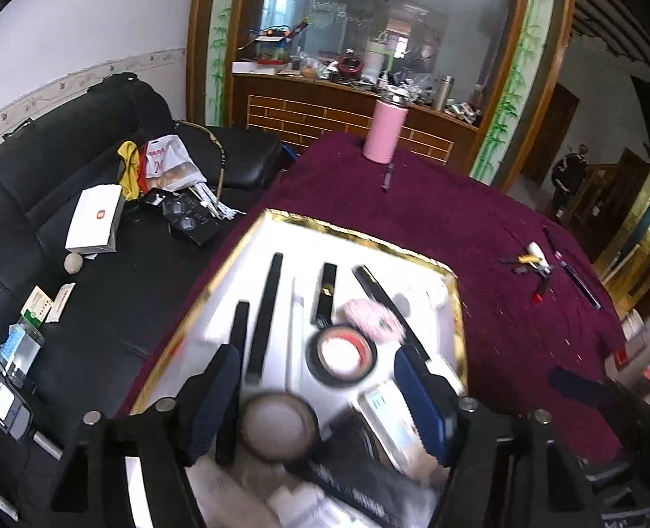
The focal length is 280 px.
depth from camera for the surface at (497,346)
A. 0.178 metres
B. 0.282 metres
B. 0.282 metres
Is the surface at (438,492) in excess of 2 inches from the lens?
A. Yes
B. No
A. Yes
